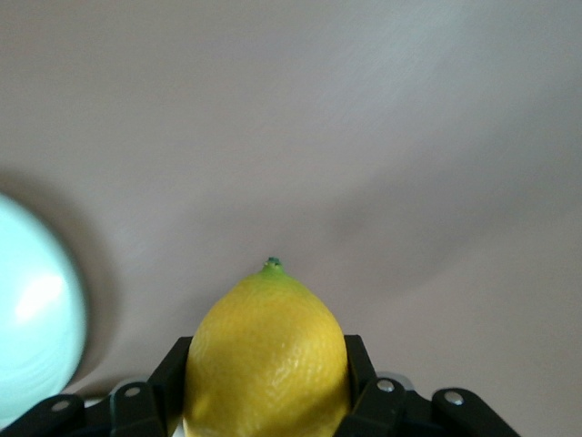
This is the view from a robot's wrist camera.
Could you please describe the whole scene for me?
A yellow lemon with a greenish tip is held between the black jaws of a gripper. Behind it is a plain greyish surface with soft shadows. At the left edge, a rounded, shiny, pale turquoise object is partly in view.
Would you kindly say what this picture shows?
The picture shows a lemon between two black gripper fingers against a plain grey background, with part of a smooth pale turquoise object at the left.
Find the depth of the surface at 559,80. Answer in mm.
226
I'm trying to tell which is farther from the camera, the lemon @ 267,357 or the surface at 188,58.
surface at 188,58
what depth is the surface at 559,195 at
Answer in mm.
238
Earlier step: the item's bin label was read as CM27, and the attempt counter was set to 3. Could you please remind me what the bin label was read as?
It was CM27.
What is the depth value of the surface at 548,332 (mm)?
255
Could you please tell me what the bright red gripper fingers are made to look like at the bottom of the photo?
The gripper fingers are actually black, with round metallic fasteners visible on them.
